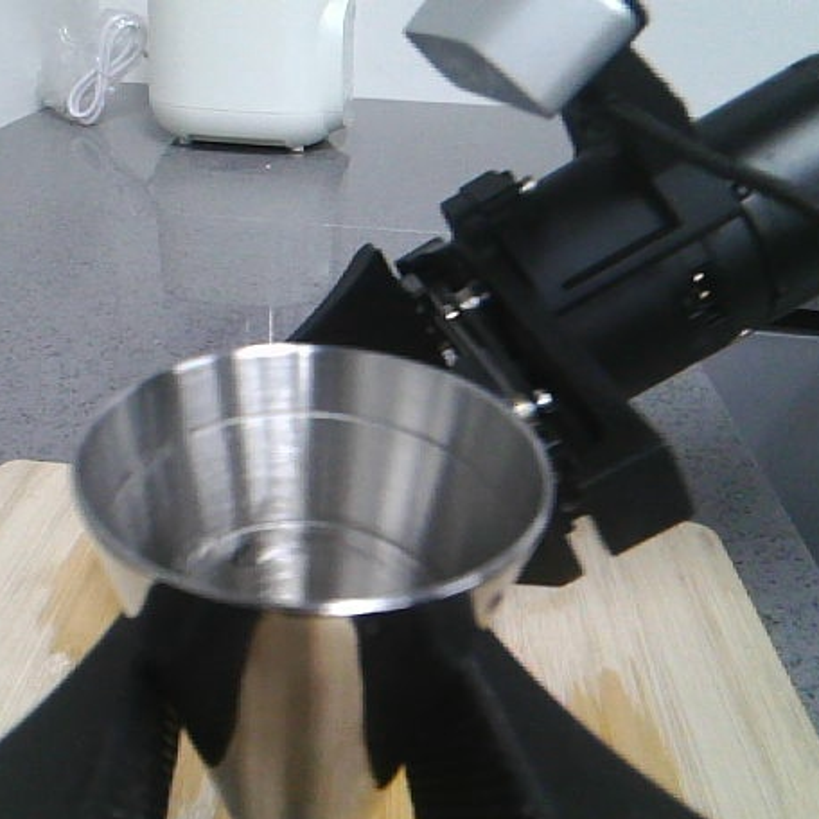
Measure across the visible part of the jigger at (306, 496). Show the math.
True size ≈ 4.7 cm
Endpoints: (177, 713), (391, 356)
Apparent size = √((391 − 177)² + (713 − 356)²) = 416 px
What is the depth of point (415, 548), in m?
0.111
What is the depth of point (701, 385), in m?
0.484
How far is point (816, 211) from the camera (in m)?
0.208
